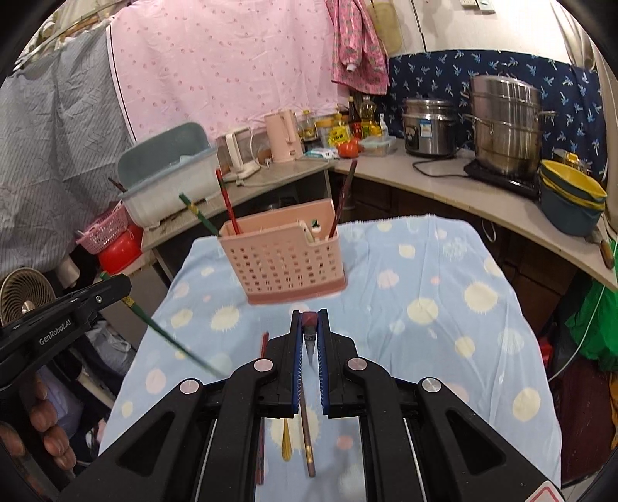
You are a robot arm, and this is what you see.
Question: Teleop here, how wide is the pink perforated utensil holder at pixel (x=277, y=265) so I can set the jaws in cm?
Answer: 17.9 centimeters

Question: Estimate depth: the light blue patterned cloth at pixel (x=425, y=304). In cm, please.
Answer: 34.3 centimeters

